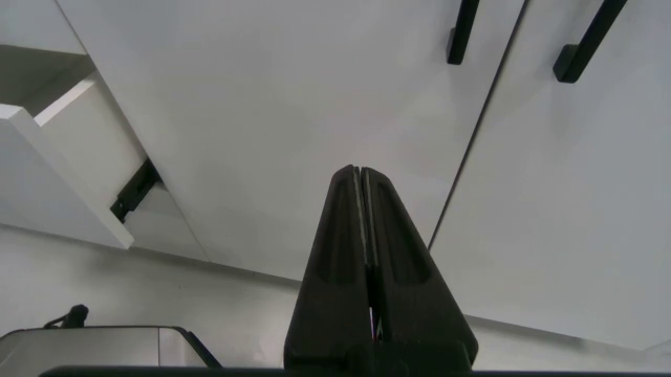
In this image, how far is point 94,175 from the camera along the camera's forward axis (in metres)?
0.409
